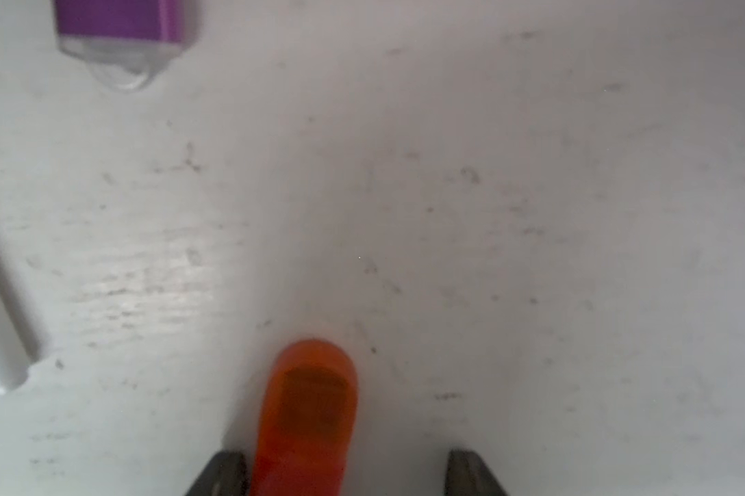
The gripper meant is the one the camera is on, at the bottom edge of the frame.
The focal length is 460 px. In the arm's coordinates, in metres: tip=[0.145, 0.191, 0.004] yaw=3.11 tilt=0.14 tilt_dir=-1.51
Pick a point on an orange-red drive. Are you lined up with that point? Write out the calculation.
Orange-red drive: at (307, 413)
Spot straight below the gripper: (334, 480)
Offset right in the image ≈ -0.005 m
Offset up in the image ≈ 0.022 m
Image right, in the arm's axes = (cos(yaw), sin(yaw)) = (cos(3.11), sin(3.11)) = (-1.000, 0.032)
Image up, in the arm's axes = (-sin(yaw), cos(yaw)) = (-0.032, -1.000)
Move = offset right * image right + offset up * image up = -0.005 * (-1.000, 0.032) + 0.022 * (-0.032, -1.000) = (0.004, -0.022) m
Target = tip + move = (0.145, 0.191) + (0.004, -0.022) = (0.149, 0.169) m
Distance to move = sqrt(0.004^2 + (-0.022)^2) = 0.022 m
Lined up (within 0.02 m)? 0.022 >= 0.02, so no
